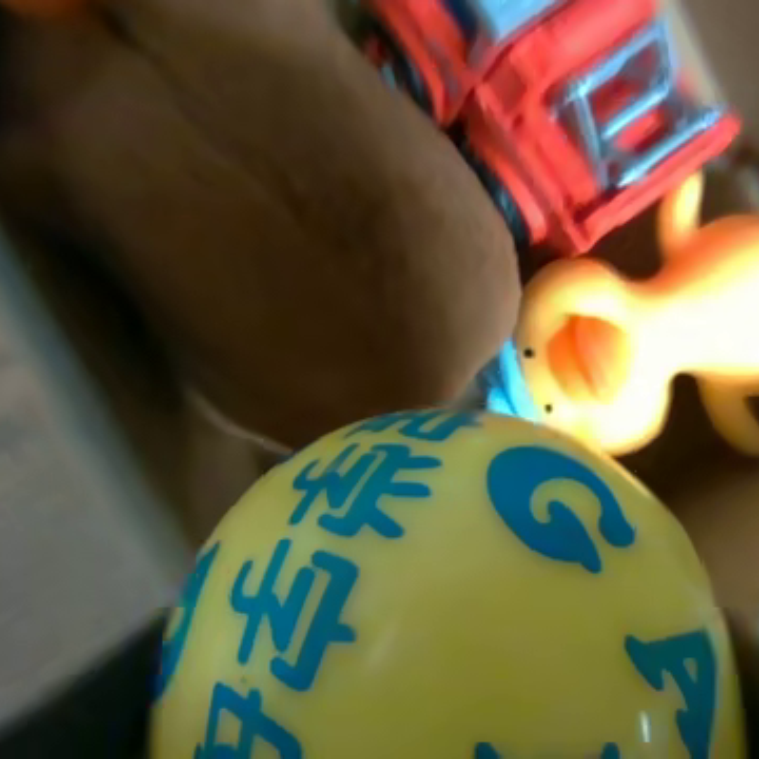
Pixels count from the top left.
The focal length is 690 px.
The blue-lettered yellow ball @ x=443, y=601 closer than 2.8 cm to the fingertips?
No.
